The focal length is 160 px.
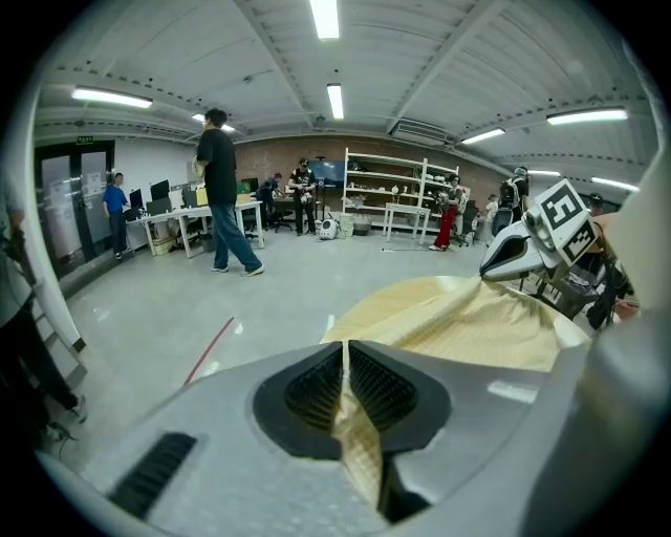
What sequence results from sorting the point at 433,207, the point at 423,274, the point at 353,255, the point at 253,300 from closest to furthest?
the point at 253,300 → the point at 423,274 → the point at 353,255 → the point at 433,207

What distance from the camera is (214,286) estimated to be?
4.739 feet

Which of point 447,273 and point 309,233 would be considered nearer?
point 447,273

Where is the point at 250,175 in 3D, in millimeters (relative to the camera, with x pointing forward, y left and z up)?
(4015, 2771, 2711)

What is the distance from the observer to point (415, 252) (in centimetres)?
271.8

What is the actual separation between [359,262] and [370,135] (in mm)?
3736

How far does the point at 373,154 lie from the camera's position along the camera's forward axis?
3772 millimetres

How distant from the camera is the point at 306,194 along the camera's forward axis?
302.7 centimetres

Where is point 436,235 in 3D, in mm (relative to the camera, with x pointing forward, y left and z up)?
(4135, -2733, 861)

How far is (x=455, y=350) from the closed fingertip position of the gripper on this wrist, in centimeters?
16.2

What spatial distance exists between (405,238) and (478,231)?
2.969m

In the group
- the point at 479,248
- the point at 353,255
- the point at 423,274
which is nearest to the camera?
the point at 423,274

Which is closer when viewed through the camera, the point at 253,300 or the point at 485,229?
the point at 253,300

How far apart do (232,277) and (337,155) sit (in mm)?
3996

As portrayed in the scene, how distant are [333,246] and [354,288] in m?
1.277

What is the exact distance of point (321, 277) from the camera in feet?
5.857

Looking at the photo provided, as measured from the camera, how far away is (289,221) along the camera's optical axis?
448.7 cm

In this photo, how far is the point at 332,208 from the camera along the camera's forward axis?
14.471ft

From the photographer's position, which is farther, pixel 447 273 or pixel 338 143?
pixel 338 143

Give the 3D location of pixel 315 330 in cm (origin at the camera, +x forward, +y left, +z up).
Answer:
(110.4, 19.7, -48.4)

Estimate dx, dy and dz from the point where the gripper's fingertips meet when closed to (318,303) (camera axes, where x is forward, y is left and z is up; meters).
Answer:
(1.270, 0.219, -0.290)

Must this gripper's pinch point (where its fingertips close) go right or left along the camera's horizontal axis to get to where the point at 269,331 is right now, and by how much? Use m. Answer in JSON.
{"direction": "left", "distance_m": 0.531}

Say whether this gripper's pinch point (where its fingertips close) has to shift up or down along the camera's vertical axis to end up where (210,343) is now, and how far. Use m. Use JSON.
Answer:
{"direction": "down", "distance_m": 0.498}

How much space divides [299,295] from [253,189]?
403.8 centimetres

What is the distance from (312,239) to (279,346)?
7.695ft

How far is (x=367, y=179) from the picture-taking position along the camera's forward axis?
3922 millimetres

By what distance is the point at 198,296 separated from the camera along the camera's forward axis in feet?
4.168
